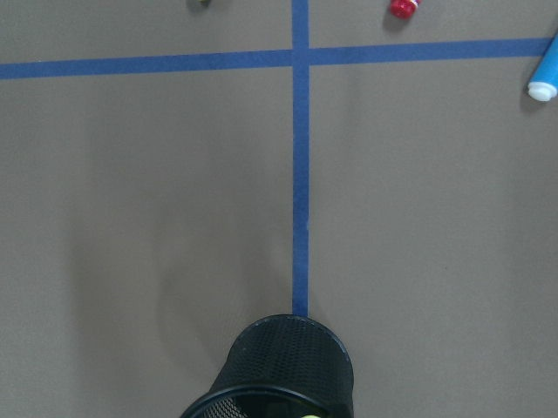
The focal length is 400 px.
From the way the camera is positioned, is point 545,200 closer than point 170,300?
Yes

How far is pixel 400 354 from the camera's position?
25.3 centimetres

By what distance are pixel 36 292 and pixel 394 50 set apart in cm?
28.3

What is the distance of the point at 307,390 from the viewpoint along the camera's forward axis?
18.8cm

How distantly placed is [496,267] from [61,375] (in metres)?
0.297

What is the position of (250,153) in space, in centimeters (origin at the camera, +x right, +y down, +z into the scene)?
(-1.8, -3.6, 25.4)

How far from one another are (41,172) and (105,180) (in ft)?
0.152

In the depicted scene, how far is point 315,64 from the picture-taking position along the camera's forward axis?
24.5cm

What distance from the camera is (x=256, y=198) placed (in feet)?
0.839

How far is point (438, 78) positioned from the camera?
237 mm

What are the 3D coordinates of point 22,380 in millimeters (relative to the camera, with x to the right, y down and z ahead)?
(-183, 121, 287)

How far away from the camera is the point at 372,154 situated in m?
0.245

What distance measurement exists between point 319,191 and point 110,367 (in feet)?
0.614

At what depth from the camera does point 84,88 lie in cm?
26.3

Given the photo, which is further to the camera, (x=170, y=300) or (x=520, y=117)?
(x=170, y=300)

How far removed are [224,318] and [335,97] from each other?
0.516ft

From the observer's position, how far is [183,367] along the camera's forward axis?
0.271 m

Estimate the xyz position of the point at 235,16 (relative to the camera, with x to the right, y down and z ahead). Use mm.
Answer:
(-26, -119, 248)

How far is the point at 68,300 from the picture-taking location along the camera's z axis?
27.7 cm

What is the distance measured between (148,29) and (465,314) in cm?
26.5
